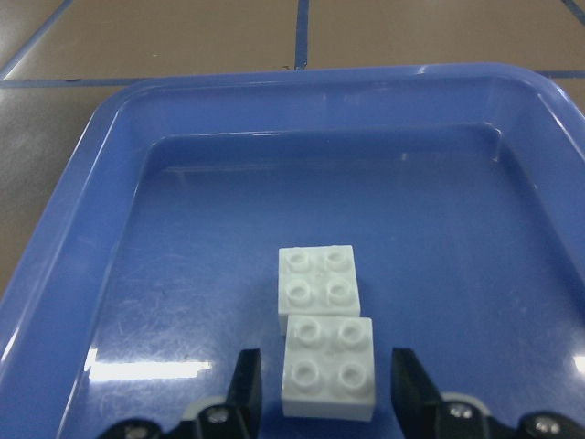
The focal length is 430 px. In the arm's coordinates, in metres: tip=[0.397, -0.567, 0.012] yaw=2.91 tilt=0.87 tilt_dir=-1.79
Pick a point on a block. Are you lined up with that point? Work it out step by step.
Block: at (327, 374)
Spot straight below the gripper: (325, 372)
Error right in the picture ≈ 0.000 m
Error up in the picture ≈ -0.006 m
Picture right, in the arm's axes = (cos(yaw), sin(yaw)) = (cos(2.91), sin(2.91)) = (-0.973, 0.230)
Picture up, in the arm's axes = (-sin(yaw), cos(yaw)) = (-0.230, -0.973)
Move = error right * picture right + error up * picture up = 0.000 * (-0.973, 0.230) + (-0.006) * (-0.230, -0.973) = (0.001, 0.006) m
Target = tip + move = (0.397, -0.567) + (0.001, 0.006) = (0.398, -0.561) m
Distance to move = sqrt(0.001^2 + 0.006^2) = 0.006 m
Lined up (within 0.02 m)? 0.006 < 0.02, so yes
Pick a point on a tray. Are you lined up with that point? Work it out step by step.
Tray: at (445, 169)
Spot straight below the gripper: (325, 372)
Error right in the picture ≈ 0.076 m
Error up in the picture ≈ 0.119 m
Picture right, in the arm's axes = (cos(yaw), sin(yaw)) = (cos(2.91), sin(2.91)) = (-0.973, 0.230)
Picture up, in the arm's axes = (-sin(yaw), cos(yaw)) = (-0.230, -0.973)
Move = error right * picture right + error up * picture up = 0.076 * (-0.973, 0.230) + 0.119 * (-0.230, -0.973) = (-0.101, -0.098) m
Target = tip + move = (0.397, -0.567) + (-0.101, -0.098) = (0.296, -0.665) m
Distance to move = sqrt((-0.101)^2 + (-0.098)^2) = 0.141 m
Lined up (within 0.02 m)? 0.141 >= 0.02, so no
